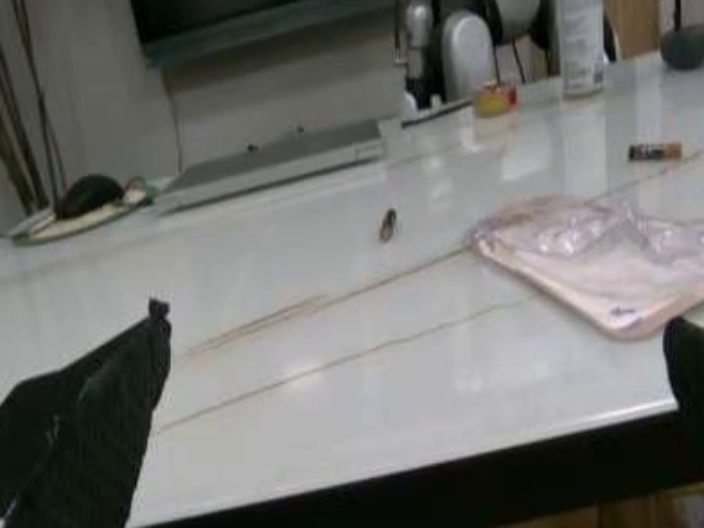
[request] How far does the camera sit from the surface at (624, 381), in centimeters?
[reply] 26.3 cm
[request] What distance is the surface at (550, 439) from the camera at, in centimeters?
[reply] 25.1 cm
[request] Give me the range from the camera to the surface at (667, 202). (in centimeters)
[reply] 41.9 cm
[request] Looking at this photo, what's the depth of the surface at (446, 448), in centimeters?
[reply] 25.6 cm
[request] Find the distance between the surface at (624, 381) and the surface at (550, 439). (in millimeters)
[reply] 43 mm
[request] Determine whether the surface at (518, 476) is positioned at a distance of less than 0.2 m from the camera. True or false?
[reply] False
